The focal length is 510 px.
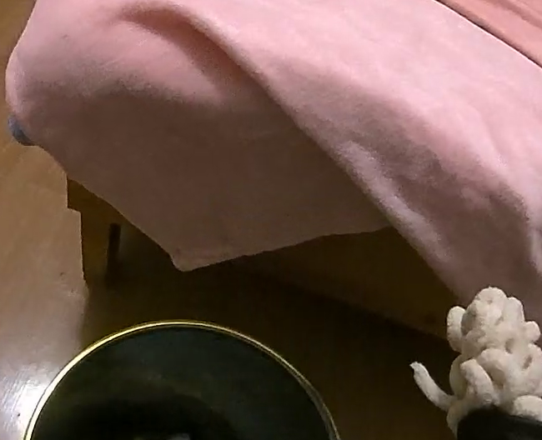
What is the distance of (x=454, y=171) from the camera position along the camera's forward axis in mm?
325

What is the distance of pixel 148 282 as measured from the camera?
2.263ft

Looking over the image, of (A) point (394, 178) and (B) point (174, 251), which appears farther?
(B) point (174, 251)

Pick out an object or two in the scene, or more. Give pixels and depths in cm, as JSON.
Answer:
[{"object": "pink blanket", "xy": [370, 72], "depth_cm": 31.9}, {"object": "dark round bin", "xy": [70, 414], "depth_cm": 36.4}]

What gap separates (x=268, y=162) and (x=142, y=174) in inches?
3.48

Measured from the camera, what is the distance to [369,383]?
27.41 inches

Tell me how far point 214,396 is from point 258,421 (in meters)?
0.05

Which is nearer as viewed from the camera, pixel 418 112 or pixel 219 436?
pixel 418 112

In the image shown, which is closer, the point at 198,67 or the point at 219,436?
the point at 198,67

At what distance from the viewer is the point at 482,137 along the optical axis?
341 millimetres

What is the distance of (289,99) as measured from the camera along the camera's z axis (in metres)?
0.30

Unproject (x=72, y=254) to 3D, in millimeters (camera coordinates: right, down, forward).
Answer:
(-278, 44, 682)

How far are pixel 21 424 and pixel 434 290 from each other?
48.8 centimetres

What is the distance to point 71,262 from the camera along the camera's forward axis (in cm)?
67.3

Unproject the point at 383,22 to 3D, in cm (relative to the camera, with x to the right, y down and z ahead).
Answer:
(10.9, -18.4, 44.4)

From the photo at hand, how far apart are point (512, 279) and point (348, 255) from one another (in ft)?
0.56

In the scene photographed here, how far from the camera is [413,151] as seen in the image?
319 millimetres

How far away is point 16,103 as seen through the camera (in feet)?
1.02
